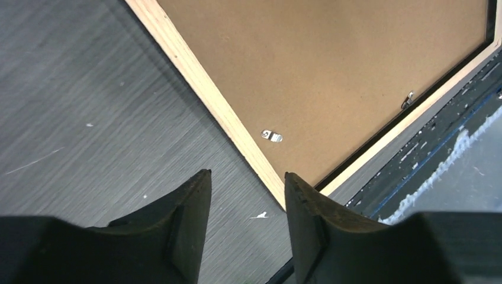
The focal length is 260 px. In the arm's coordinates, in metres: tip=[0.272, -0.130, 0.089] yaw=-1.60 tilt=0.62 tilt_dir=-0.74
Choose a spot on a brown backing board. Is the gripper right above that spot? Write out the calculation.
Brown backing board: pixel (303, 64)
Where the gripper would land: (208, 130)
Gap right in the picture ≈ 0.087 m
Gap up in the picture ≈ 0.050 m
Picture right, in the arm's axes = (cos(yaw), sin(yaw)) = (cos(-1.60), sin(-1.60)) = (-0.029, -1.000)
Picture up, in the arm's axes = (-sin(yaw), cos(yaw)) = (1.000, -0.029)
Move = gap right · picture right + gap up · picture up = 0.087 · (-0.029, -1.000) + 0.050 · (1.000, -0.029) = (0.047, -0.088) m
New position = tip + move = (0.272, -0.130) + (0.047, -0.088) = (0.319, -0.218) m
Distance to move = √(0.047² + (-0.088)²) = 0.100 m
Lined up (within 0.02 m)? 0.100 ≥ 0.02, so no
